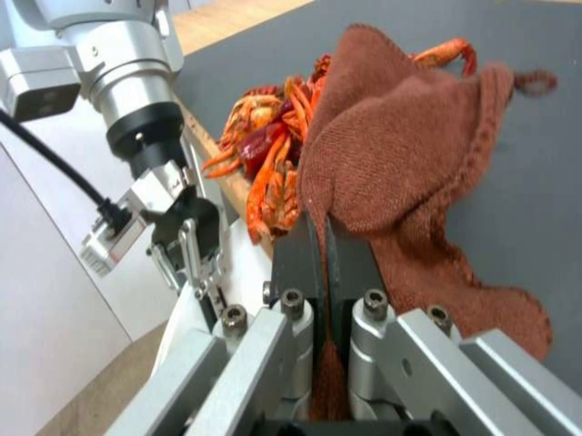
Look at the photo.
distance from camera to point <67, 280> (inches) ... 35.5
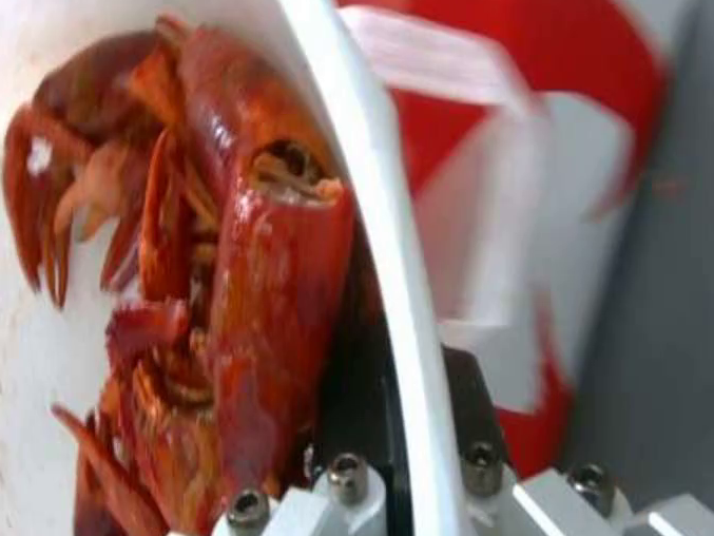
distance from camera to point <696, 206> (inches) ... 12.0
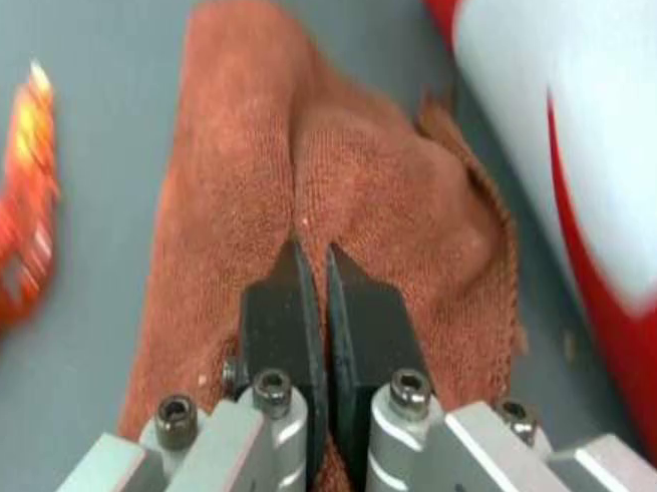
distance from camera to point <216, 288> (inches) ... 5.7
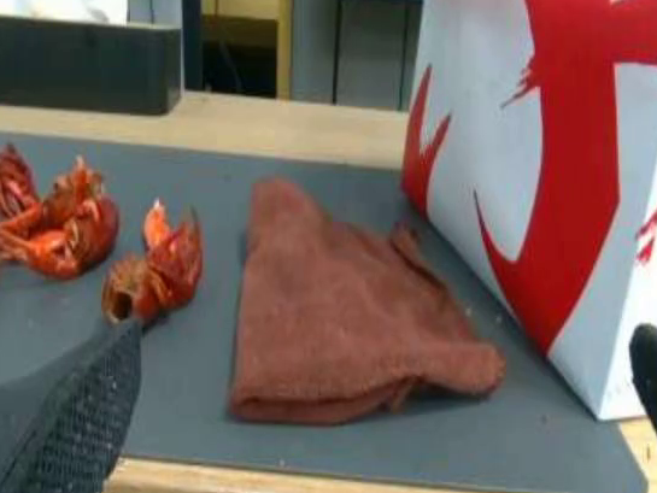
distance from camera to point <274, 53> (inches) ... 102.7
